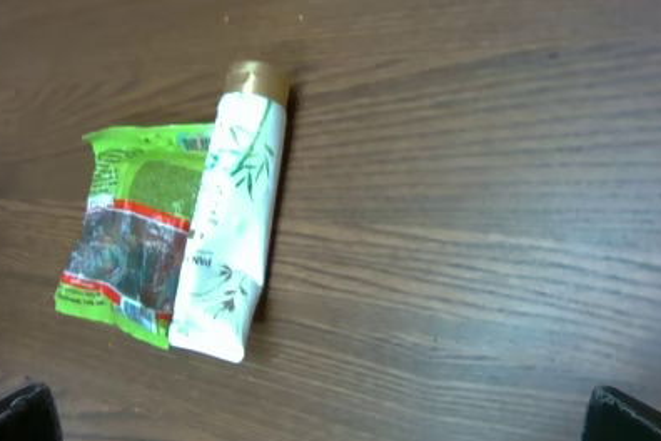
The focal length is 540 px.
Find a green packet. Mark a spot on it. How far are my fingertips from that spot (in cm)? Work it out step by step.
Where the fingertips would meet: pixel (315, 415), depth ~ 9.5 cm
Green packet: pixel (116, 291), depth ~ 42.9 cm
Ahead = object depth - fingertip depth = 42.9 - 9.5 = 33.4 cm
Right of the fingertips ~ -15.9 cm
Down from the fingertips ~ 2.5 cm
Total distance = sqrt(ahead**2 + right**2 + down**2) = sqrt(33.4**2 + (-15.9)**2 + 2.5**2) = 37.1 cm
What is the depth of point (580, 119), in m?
0.32
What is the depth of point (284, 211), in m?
0.40
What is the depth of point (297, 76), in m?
0.42
